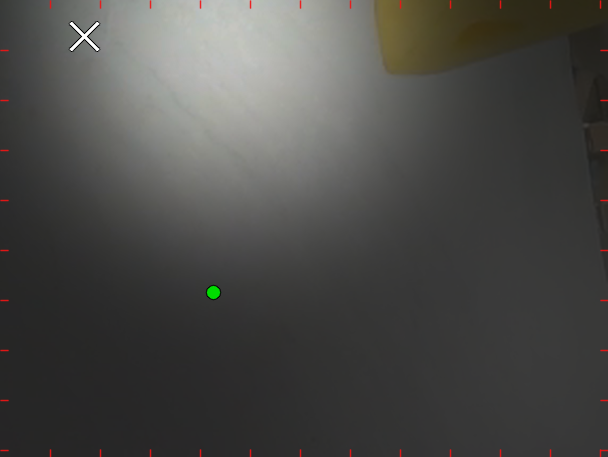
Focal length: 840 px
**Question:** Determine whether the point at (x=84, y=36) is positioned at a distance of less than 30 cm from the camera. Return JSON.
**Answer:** {"estimate": true}

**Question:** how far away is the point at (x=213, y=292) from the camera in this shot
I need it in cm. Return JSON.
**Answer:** {"estimate_cm": 17}

